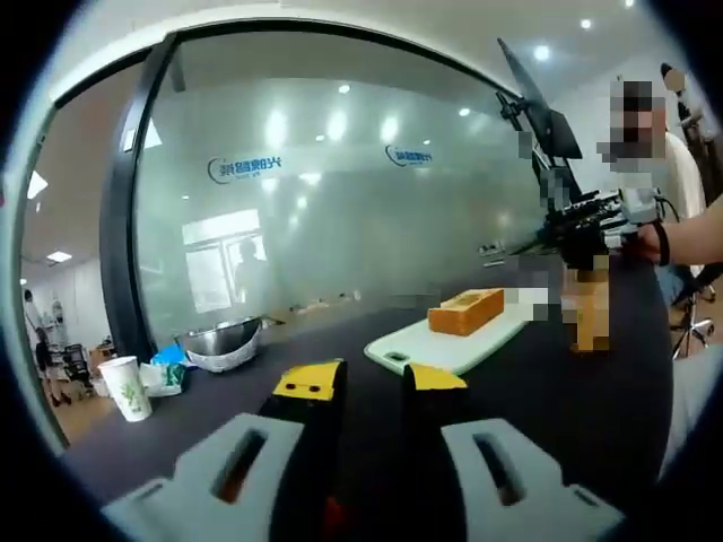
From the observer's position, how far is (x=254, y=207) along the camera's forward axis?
64.6 centimetres

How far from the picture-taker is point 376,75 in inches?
37.91

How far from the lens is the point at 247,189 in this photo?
64.2 cm

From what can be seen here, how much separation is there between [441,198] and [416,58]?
1142 mm

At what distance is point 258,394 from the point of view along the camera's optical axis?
9.92 inches

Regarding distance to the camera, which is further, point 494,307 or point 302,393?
point 494,307

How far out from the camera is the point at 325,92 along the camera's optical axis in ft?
2.67

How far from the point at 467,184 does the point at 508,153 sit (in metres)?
0.75

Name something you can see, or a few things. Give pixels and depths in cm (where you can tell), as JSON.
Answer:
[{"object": "white cutting board", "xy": [452, 350], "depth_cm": 24.8}, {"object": "dark table", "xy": [542, 395], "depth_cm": 11.2}, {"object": "pepper bottle", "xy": [588, 311]}, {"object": "steel bowl", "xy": [223, 339], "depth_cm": 35.9}, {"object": "paper cup", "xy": [128, 387]}]

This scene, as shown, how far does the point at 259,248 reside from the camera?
25.12 inches

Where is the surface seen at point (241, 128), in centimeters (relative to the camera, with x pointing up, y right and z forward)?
(46.1, -44.2, 64.8)

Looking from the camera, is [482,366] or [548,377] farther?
[482,366]

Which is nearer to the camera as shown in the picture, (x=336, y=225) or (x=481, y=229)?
(x=336, y=225)

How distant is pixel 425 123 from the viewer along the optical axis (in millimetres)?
1032

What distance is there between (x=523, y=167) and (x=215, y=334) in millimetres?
2057

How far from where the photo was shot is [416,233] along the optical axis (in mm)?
885

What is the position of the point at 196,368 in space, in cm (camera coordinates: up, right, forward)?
(-25.8, -41.1, 41.3)

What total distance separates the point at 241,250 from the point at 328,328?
33.6 centimetres
